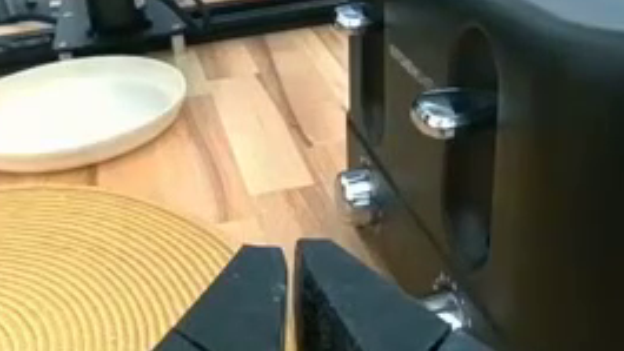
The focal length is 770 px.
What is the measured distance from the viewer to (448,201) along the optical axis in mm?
287

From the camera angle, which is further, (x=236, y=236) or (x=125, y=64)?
(x=125, y=64)

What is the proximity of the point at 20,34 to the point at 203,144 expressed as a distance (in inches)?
13.27

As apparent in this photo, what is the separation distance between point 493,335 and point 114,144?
0.33m

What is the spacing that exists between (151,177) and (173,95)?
0.11m

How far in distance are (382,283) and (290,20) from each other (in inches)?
27.14

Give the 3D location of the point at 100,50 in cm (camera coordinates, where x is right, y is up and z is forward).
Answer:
(-20.1, 11.8, 69.5)

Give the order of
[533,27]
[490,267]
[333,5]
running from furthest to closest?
[333,5] > [490,267] > [533,27]

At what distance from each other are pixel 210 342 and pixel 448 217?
0.22 m

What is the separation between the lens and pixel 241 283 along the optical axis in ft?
0.29

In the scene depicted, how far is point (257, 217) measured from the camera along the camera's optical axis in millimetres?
447

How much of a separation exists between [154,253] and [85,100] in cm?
23.9

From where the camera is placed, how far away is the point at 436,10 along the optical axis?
281 mm

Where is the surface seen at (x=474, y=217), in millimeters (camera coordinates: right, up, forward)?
(56, -14, 276)

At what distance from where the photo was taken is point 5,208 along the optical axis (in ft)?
1.53

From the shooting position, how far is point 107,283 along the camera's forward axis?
0.40m

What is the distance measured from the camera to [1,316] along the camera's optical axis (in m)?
0.37

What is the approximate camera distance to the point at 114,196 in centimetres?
47.1

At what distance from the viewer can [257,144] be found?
53.2 cm

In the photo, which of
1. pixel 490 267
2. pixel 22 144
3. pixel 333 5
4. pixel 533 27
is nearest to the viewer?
pixel 533 27

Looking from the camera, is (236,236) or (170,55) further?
(170,55)

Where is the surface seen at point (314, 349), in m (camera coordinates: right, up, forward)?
(0.000, -0.021, 0.093)

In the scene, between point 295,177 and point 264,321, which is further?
point 295,177
